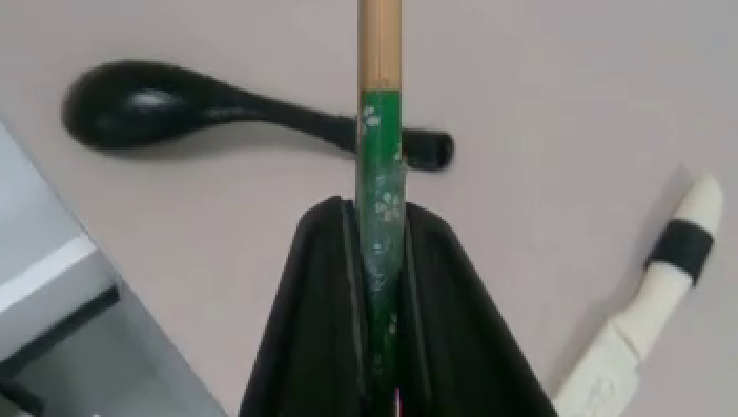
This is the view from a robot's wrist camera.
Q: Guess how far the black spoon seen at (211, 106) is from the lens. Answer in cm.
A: ~28.8 cm.
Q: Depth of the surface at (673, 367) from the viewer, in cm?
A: ~34.8 cm.
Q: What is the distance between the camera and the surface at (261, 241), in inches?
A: ~11.8 in.
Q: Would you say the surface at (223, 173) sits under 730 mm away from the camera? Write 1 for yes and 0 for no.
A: 1
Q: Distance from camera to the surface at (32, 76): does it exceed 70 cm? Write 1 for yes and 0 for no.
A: 0
